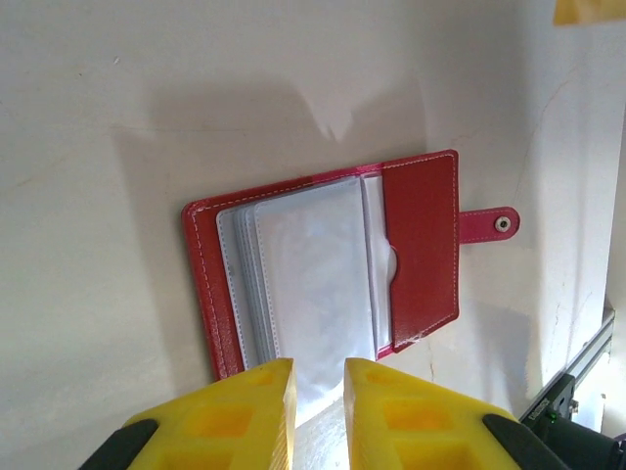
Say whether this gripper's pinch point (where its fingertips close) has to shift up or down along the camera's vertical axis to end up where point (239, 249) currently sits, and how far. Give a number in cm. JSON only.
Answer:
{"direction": "up", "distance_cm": 3.0}

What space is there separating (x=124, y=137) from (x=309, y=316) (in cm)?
9.3

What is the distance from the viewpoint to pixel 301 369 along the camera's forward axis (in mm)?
156

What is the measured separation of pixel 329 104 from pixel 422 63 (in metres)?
0.073

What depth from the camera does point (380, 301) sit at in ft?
0.630

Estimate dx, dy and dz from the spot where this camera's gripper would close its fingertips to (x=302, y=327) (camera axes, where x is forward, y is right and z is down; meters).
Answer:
(0.060, -0.006, 0.002)

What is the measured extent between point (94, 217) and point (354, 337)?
0.384 feet

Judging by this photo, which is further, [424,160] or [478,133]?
[478,133]

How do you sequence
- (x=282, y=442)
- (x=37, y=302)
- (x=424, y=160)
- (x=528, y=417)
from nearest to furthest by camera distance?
1. (x=282, y=442)
2. (x=37, y=302)
3. (x=424, y=160)
4. (x=528, y=417)

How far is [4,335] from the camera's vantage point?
0.101 m

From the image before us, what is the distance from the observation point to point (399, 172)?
7.50 inches

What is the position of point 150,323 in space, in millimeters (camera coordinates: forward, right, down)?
(126, -54, 29)

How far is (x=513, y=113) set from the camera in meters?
0.280

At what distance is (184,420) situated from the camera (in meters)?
0.064

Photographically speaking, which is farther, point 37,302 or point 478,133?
point 478,133

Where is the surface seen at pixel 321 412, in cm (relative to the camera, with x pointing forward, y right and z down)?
(18.6, 0.4, 8.6)

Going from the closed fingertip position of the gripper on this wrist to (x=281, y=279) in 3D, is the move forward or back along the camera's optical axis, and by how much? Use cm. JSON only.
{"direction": "forward", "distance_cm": 5.1}

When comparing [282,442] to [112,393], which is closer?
[282,442]

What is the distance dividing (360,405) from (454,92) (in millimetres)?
209

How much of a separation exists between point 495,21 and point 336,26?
147 millimetres

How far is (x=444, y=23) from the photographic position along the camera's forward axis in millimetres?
212

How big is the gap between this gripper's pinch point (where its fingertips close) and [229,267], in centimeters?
5.6

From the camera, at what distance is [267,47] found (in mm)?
142

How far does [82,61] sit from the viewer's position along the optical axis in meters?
0.105

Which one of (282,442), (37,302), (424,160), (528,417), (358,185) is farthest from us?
(528,417)

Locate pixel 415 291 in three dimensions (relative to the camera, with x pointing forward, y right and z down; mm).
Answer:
(211, 56, 31)

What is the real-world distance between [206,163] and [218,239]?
0.087 feet
